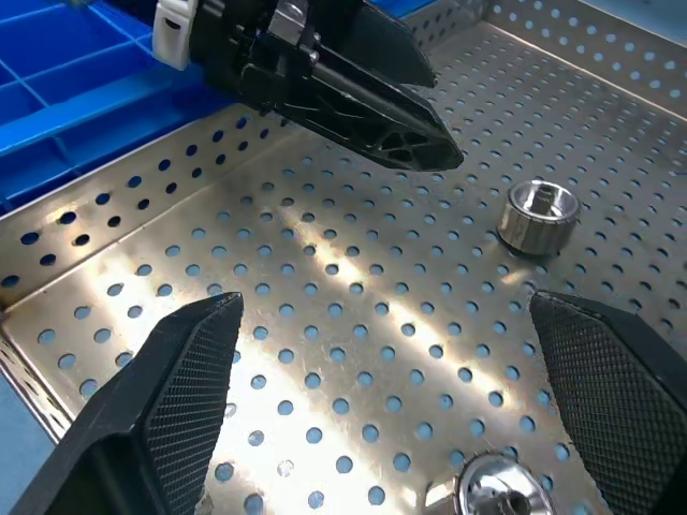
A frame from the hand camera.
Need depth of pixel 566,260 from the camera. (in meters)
0.230 m
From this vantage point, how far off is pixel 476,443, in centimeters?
16.6 cm
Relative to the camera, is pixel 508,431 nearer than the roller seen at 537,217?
yes
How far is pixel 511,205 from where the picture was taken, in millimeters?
217 mm
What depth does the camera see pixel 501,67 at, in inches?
13.5 in
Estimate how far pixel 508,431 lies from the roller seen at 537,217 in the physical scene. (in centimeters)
10.3 cm
